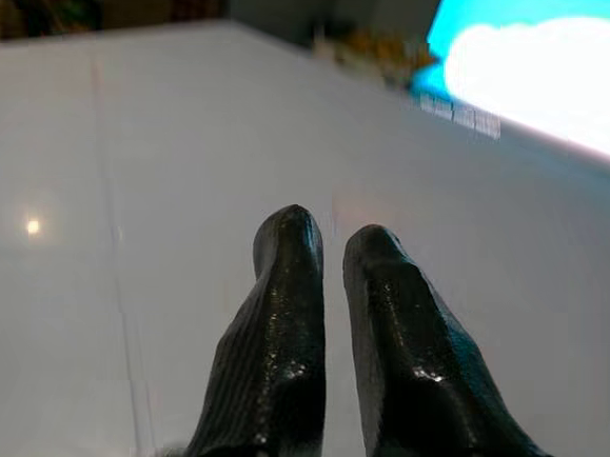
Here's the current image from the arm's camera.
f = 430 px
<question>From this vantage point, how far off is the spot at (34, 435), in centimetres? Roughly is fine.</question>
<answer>~14 centimetres</answer>
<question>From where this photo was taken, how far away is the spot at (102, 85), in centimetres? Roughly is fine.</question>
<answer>~39 centimetres</answer>
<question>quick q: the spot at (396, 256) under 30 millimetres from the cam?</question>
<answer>No</answer>
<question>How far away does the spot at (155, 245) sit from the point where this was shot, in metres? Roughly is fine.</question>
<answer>~0.23 metres</answer>
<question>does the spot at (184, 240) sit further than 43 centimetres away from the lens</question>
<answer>No</answer>
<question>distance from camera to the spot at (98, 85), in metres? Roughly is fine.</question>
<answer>~0.39 metres</answer>
